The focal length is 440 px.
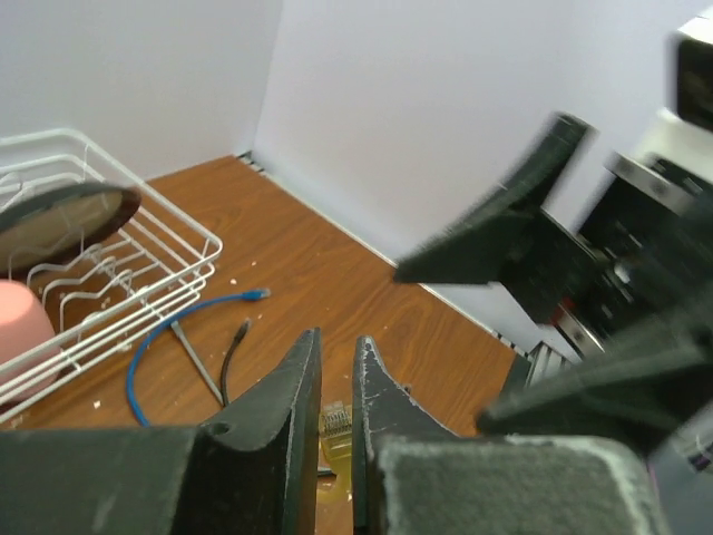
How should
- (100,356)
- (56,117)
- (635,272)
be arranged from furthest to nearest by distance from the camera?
1. (56,117)
2. (100,356)
3. (635,272)

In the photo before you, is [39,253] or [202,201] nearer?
[39,253]

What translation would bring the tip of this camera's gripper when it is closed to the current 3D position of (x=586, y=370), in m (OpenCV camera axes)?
(0.089, 0.012, 0.008)

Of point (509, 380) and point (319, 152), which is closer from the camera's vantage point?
point (509, 380)

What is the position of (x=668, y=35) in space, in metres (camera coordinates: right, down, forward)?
(0.387, -0.299, 0.544)

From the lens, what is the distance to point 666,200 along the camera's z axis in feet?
0.623

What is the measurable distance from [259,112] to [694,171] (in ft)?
2.862

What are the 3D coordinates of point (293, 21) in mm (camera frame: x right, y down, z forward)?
(-130, -463, 799)

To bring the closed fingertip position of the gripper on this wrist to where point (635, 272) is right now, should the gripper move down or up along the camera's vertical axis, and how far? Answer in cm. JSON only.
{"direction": "up", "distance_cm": 2.4}

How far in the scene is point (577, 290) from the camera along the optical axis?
0.219 meters

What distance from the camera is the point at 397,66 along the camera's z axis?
74.0 centimetres

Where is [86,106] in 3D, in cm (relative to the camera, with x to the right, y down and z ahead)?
(-38.9, -23.1, 60.2)

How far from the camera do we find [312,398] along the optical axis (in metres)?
0.105

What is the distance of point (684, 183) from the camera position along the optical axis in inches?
7.43

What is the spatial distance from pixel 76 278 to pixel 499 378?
0.645m

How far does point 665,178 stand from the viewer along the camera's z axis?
19.6 centimetres

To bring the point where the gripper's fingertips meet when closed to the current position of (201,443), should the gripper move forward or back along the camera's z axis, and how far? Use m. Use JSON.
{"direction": "back", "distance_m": 0.109}

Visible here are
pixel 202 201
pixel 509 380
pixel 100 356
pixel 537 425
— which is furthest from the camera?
pixel 202 201

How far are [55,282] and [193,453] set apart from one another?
0.623m

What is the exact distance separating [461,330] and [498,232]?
57.0 cm

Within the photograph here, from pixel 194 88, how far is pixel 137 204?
30.1 cm

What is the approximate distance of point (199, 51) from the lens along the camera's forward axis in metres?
0.705

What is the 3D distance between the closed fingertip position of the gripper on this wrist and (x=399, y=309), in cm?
61.7

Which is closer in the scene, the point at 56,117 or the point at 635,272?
the point at 635,272

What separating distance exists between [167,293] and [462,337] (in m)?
0.483

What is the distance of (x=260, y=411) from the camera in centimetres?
8.1

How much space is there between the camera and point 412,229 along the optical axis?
859mm
